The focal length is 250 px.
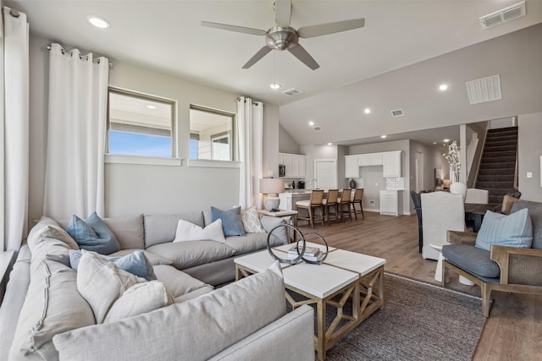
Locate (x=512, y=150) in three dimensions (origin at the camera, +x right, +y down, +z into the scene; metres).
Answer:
(7.10, -0.87, 7.35)

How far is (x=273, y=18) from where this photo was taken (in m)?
2.32

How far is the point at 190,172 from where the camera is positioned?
3.65 metres

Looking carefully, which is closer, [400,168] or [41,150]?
[41,150]

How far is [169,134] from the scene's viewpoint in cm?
356

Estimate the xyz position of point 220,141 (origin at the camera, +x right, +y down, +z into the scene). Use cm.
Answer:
(-84, -65, 415)

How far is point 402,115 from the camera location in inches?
258

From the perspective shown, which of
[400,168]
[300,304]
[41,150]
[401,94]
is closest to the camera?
[300,304]

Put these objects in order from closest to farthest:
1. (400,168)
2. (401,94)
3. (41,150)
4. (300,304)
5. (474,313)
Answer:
(300,304), (474,313), (41,150), (401,94), (400,168)

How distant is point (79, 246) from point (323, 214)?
6.05m

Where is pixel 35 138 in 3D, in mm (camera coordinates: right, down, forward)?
(-2415, -434, 2561)

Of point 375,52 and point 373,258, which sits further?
point 375,52

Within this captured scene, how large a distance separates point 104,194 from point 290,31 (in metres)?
2.65

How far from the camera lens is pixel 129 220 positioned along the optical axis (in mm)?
2768

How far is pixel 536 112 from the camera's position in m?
5.05

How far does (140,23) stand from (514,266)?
3.93 meters

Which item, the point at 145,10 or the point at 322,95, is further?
the point at 322,95

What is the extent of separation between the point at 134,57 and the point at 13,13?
3.33 feet

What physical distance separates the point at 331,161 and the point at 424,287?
6.99 metres

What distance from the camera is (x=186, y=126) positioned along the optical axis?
364 cm

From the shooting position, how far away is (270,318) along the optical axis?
94cm

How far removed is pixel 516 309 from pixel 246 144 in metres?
3.69

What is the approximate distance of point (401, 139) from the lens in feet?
27.4
